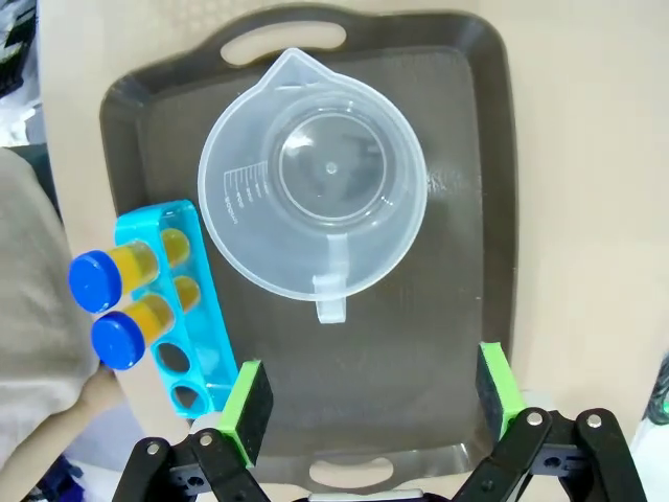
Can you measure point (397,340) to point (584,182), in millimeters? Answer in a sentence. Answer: A straight line from point (397,340) to point (584,182) would be 198 millimetres long.
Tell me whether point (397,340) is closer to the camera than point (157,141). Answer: No.
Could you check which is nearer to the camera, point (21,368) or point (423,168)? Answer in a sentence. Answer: Looking at point (21,368) and point (423,168), what sits nearer the lens is point (423,168).
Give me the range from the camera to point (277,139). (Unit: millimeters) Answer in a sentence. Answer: The distance from the camera to point (277,139) comes out to 253 millimetres.
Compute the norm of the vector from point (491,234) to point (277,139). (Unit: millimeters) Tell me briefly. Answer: Point (491,234) and point (277,139) sit about 165 millimetres from each other.
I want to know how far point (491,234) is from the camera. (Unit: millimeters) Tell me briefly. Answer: The distance from the camera to point (491,234) is 257 millimetres.
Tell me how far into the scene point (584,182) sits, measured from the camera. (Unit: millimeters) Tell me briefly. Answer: Measured from the camera, point (584,182) is 250 millimetres away.
